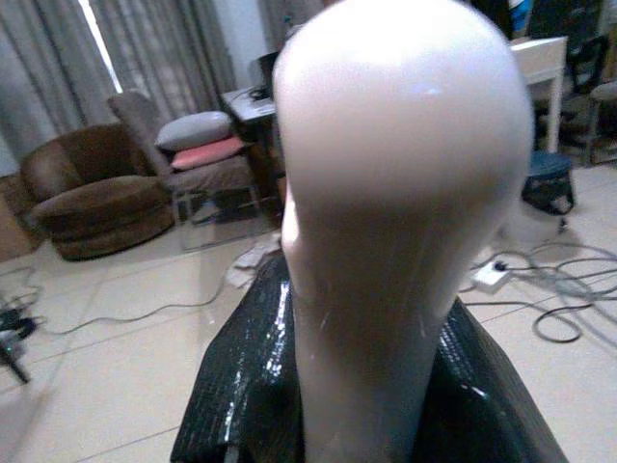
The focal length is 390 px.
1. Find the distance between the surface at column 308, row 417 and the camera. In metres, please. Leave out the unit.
0.060
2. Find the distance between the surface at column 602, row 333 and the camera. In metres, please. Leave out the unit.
0.972
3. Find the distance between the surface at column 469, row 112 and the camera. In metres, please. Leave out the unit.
0.049
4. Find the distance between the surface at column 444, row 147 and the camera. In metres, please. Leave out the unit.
0.048
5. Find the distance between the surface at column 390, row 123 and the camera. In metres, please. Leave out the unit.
0.047
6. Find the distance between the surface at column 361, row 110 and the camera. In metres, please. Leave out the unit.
0.048
